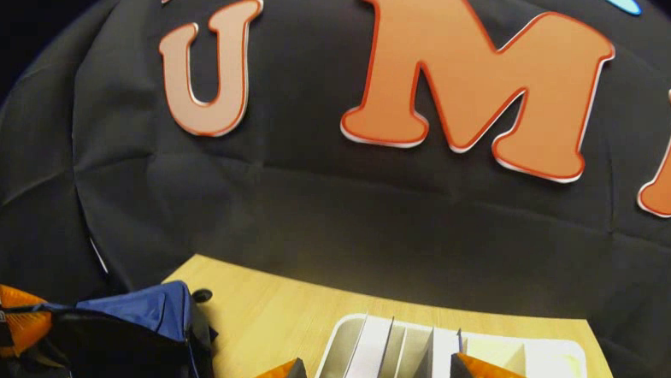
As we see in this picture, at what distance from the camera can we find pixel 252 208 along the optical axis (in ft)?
1.742

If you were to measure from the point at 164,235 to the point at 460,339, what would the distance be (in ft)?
2.506

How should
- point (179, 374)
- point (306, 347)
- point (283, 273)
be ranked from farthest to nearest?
point (283, 273)
point (306, 347)
point (179, 374)

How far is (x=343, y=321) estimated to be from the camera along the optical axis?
0.293 meters

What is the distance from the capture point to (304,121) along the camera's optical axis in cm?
40.5

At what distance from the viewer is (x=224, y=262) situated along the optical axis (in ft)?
2.190

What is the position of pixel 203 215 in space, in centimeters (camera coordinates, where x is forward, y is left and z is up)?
(59.3, 31.5, -5.7)

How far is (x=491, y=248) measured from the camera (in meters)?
0.410

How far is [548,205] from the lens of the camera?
0.334 m

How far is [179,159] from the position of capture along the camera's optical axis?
1.745ft

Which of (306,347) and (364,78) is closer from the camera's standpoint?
(364,78)

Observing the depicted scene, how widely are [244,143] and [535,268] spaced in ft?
1.947

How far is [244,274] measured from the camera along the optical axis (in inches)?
24.56

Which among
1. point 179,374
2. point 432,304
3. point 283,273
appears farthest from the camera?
point 283,273

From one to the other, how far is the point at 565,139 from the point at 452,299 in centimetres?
42.4

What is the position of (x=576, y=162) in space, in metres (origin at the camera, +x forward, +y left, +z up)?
(0.281, -0.341, 0.067)

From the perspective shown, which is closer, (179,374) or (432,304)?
(179,374)

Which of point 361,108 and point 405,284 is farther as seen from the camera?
point 405,284

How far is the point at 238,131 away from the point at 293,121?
0.111 metres

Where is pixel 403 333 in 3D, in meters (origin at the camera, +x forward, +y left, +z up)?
(0.273, -0.078, -0.191)

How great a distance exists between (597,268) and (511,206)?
0.280 m

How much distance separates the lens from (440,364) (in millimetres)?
167

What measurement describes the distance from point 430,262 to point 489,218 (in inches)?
5.98
